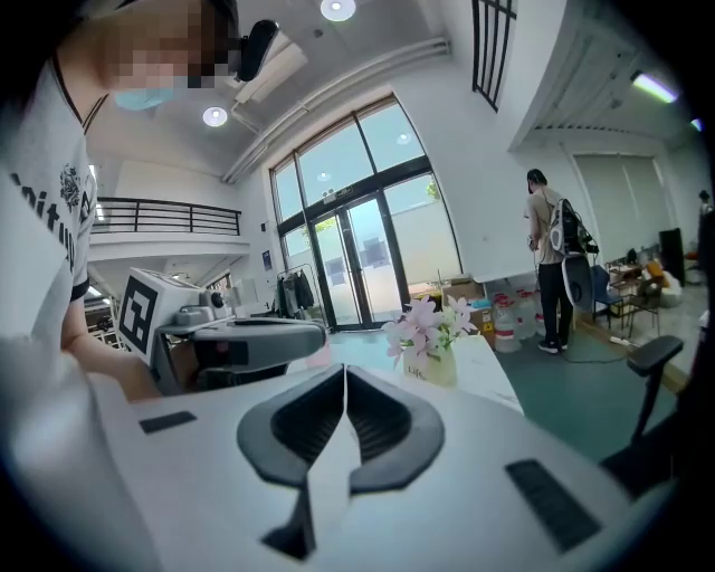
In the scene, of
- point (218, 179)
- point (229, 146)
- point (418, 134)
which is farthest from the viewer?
point (218, 179)

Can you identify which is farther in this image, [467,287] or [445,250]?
[445,250]

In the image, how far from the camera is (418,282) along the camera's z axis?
2675 millimetres

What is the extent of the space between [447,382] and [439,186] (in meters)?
2.832

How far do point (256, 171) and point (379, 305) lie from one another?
4.607 metres

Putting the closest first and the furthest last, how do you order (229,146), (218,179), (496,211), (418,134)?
(496,211)
(418,134)
(229,146)
(218,179)

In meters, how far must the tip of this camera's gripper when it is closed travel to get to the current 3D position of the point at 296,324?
0.050

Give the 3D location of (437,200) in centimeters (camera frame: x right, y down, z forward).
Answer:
(142.0, -136.7, 236.3)

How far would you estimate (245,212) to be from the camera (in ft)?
13.114

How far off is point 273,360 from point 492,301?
2.154 meters

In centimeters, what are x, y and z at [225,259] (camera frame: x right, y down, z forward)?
(-365.1, -75.7, 429.6)

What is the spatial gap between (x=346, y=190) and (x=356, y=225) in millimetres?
703

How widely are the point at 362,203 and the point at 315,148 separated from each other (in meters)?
1.937

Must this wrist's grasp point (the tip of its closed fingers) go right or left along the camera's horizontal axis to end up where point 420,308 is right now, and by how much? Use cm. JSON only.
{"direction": "right", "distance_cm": 14.8}

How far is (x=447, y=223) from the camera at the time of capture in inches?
92.38

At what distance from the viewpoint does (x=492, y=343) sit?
4.599ft

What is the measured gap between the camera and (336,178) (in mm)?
3055

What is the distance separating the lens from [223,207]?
3695 mm

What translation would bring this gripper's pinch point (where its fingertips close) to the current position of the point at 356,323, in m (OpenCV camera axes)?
(0.162, 0.705, 3.188)

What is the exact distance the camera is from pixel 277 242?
3791 millimetres

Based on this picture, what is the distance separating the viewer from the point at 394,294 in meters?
2.883

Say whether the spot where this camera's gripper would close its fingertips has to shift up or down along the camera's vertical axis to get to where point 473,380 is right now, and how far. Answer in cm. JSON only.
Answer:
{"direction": "down", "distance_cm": 15.3}

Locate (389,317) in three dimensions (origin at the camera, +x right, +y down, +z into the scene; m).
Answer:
(0.732, 0.592, 2.988)

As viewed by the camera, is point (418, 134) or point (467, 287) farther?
point (418, 134)

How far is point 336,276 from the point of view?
3.363 m

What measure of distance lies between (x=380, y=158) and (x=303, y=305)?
10.297ft
